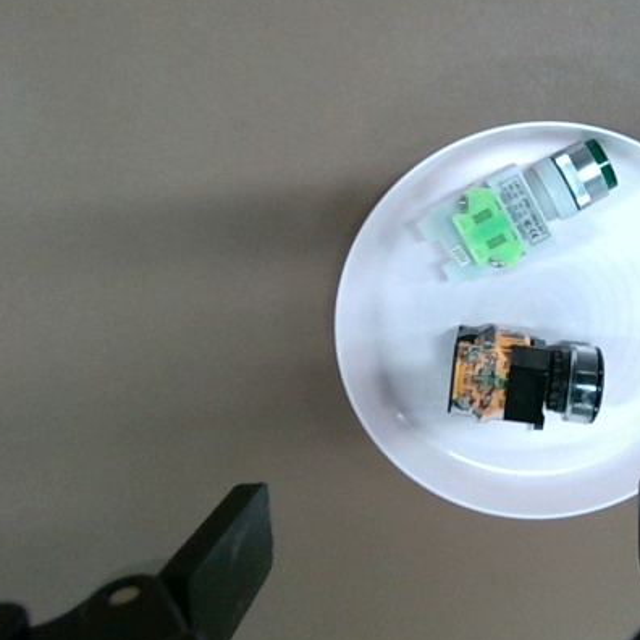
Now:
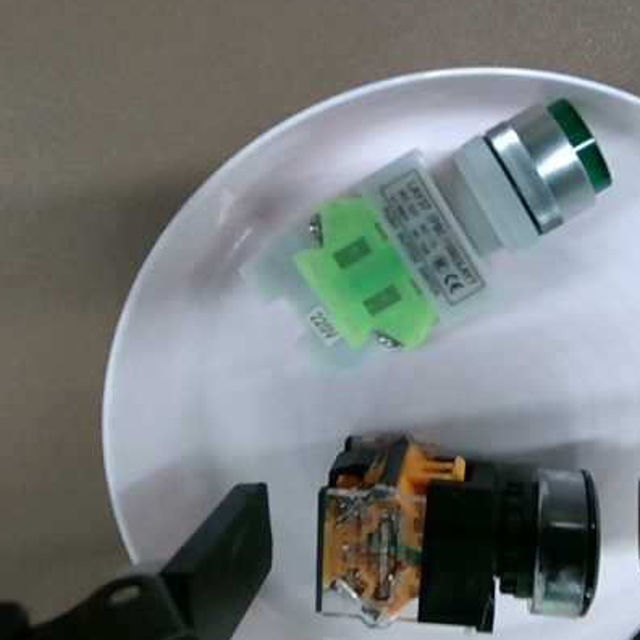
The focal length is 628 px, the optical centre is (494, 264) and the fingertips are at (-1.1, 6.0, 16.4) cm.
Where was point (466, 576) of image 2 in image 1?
[531, 395]
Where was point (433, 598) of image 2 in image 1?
[512, 407]
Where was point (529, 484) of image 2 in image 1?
[565, 352]
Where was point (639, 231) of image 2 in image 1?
[632, 212]
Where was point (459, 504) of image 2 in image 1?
[529, 356]
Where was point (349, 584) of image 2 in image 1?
[466, 398]
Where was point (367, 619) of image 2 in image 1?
[475, 418]
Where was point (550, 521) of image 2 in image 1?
[577, 370]
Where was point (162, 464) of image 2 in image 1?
[357, 336]
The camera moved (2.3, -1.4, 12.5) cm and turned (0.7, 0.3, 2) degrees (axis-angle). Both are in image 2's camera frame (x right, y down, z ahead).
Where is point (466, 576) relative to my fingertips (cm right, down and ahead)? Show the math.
In image 1: (531, 395)
Lens distortion: small
Without the rotation = (531, 395) rotated by (-0.7, -0.3, -2) degrees = (532, 402)
Shift in y = 402 − 576 = -174 px
Pixels from centre = 402 − 264 = 138 px
Depth = (focal length × move down − pixels from centre × move ahead) ÷ shift = (628 × (-1.4) − 138 × 12.5) ÷ (-174) = (-879.2 − 1725) ÷ (-174) = -2604.2 ÷ (-174) = 15.0 cm
Right of the camera = (x − centre x) × depth ÷ focal length = (466 − 494) × 15.0 ÷ 628 = -0.7 cm
Down from the camera = (y − centre y) × depth ÷ focal length = (576 − 264) × 15.0 ÷ 628 = 7.5 cm
From the fingertips = (right, down, depth) − fingertips = (-0.7, 7.5, 15.0) − (-1.1, 6.0, 16.4) = (0.4, 1.5, -1.4) cm
If I closed now, would that point be between the fingertips? maybe
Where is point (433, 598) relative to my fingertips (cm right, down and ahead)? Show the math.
In image 1: (512, 407)
Lens distortion: small
Without the rotation = (512, 407) rotated by (-0.7, -0.3, -2) degrees = (514, 414)
Shift in y = 414 − 598 = -184 px
Pixels from centre = 414 − 264 = 150 px
Depth = (focal length × move down − pixels from centre × move ahead) ÷ shift = (628 × (-1.4) − 150 × 12.5) ÷ (-184) = (-879.2 − 1875) ÷ (-184) = -2754.2 ÷ (-184) = 15.0 cm
Right of the camera = (x − centre x) × depth ÷ focal length = (433 − 494) × 15.0 ÷ 628 = -1.5 cm
Down from the camera = (y − centre y) × depth ÷ focal length = (598 − 264) × 15.0 ÷ 628 = 8.0 cm
From the fingertips = (right, down, depth) − fingertips = (-1.5, 8.0, 15.0) − (-1.1, 6.0, 16.4) = (-0.4, 2.0, -1.4) cm
If I closed now, would that point be between the fingertips? no
